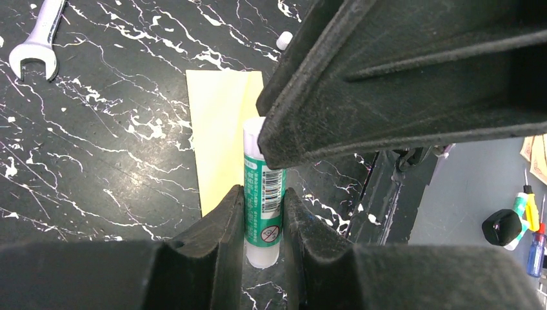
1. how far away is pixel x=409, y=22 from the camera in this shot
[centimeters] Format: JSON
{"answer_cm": 7.1}
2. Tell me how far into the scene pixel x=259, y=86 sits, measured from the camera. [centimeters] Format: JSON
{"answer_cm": 41.4}
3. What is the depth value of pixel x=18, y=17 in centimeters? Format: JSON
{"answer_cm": 31.4}
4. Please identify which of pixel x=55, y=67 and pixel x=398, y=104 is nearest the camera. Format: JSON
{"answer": "pixel x=398, y=104"}
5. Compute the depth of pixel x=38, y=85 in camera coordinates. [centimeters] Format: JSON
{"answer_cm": 31.2}
